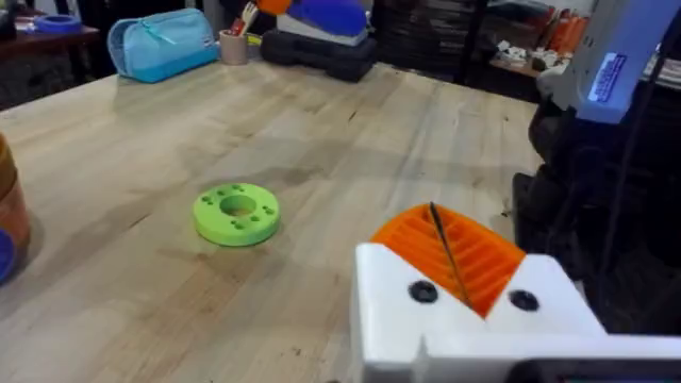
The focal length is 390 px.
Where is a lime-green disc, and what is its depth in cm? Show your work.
Position in the image: (237, 206)
Endpoints: (194, 215), (279, 215)
Size in pixels = 279 − 194 = 85 px
Actual size ≈ 8.6 cm
Depth = focal length × actual size / size in pixels = 390 × 8.6 / 85 = 39.5 cm
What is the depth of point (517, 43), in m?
1.78
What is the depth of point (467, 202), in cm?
52.0
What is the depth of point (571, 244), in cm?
44.5
